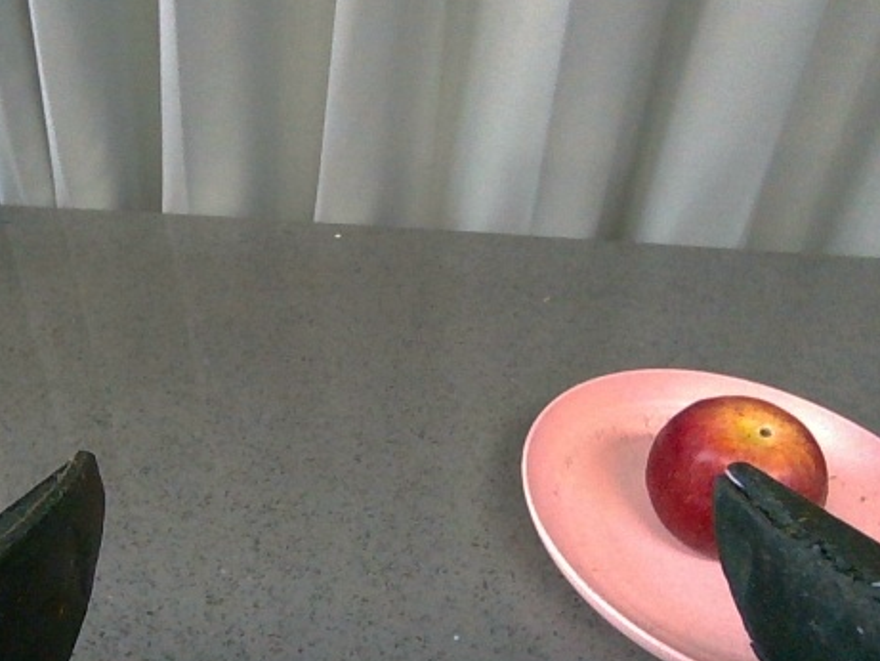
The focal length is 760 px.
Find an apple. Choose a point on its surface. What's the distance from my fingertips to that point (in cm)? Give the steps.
Where the fingertips would meet: pixel (397, 487), depth ≈ 10.2 cm
Apple: pixel (720, 430), depth ≈ 36.3 cm
Ahead = object depth - fingertip depth = 36.3 - 10.2 = 26.1 cm
Right of the fingertips ≈ 17.8 cm
Down from the fingertips ≈ 2.9 cm
Total distance = √(ahead² + right² + down²) = √(26.1² + 17.8² + 2.9²) = 31.7 cm
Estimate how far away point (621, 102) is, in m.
0.637
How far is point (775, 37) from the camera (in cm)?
58.9
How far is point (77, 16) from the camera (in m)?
0.643
